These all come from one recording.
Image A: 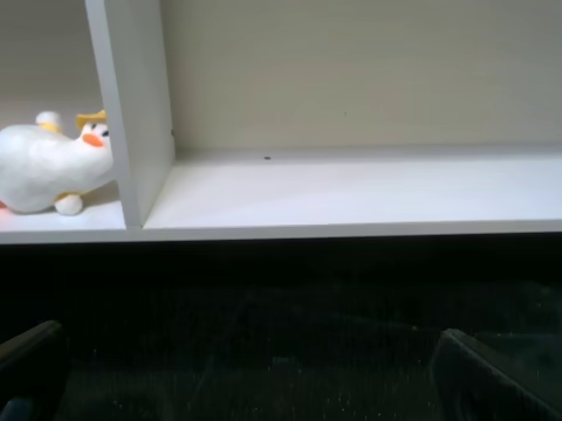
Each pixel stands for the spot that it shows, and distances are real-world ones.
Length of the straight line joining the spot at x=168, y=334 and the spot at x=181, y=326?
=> 13 mm
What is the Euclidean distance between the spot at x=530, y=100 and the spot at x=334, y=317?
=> It's about 371 mm.
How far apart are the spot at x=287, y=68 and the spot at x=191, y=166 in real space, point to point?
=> My estimate is 156 mm.
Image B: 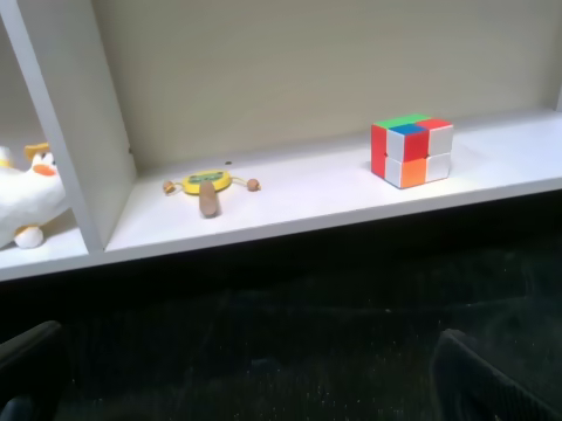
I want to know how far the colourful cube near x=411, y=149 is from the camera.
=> The camera is 334 mm from the colourful cube near x=411, y=149.
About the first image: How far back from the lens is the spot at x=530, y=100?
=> It's about 485 mm away.
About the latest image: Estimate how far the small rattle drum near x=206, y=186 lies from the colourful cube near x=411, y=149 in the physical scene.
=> It comes to 186 mm.
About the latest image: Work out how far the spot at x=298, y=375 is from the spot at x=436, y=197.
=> About 187 mm.
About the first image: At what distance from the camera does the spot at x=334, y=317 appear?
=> 339 mm or so.
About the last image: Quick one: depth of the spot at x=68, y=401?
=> About 277 mm.
